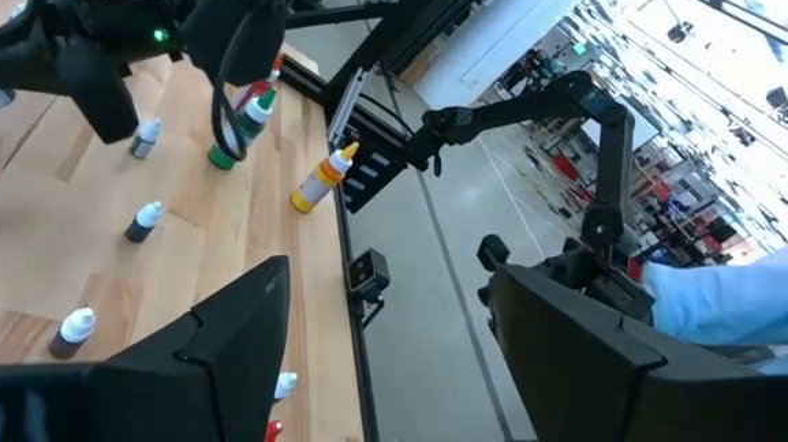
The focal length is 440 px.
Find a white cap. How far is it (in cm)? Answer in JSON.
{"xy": [79, 323], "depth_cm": 27.9}
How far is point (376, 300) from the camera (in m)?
0.518
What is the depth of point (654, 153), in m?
4.183
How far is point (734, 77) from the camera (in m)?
3.839
